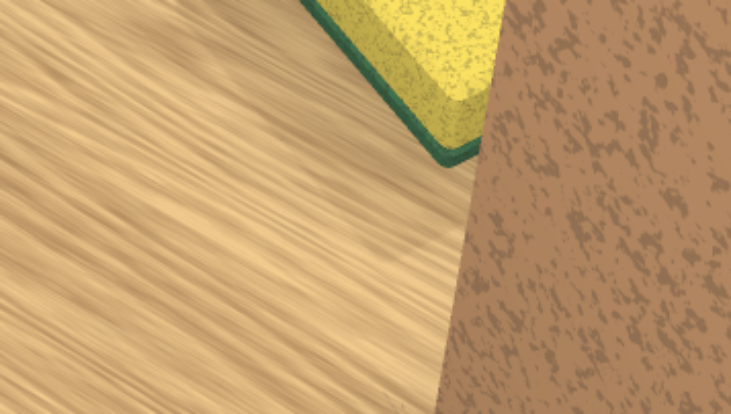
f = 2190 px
- For this image, determine the depth of the spot at (459, 126). (in cm)
- Close to 49cm.
- For this image, determine the depth of the spot at (439, 89). (in cm)
- Close to 48cm.
- For this image, determine the depth of the spot at (433, 275). (in cm)
- Close to 48cm.
